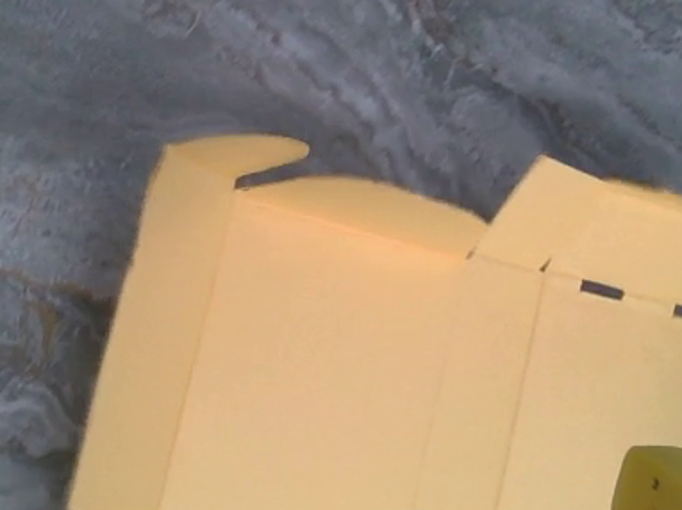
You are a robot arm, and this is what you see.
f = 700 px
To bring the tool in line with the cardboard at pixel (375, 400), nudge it right.
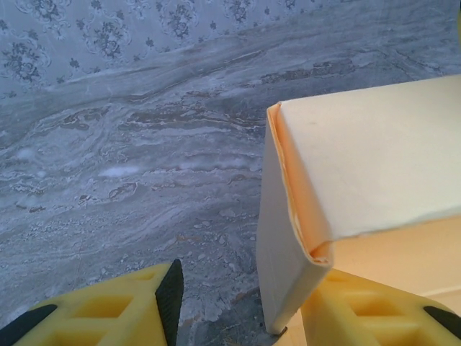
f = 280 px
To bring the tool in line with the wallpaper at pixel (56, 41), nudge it left.
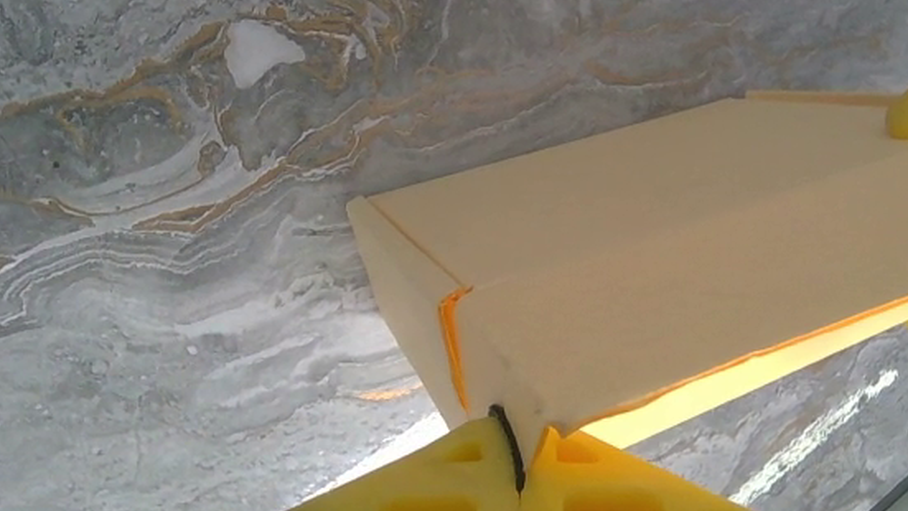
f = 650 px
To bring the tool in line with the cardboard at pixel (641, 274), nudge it right.
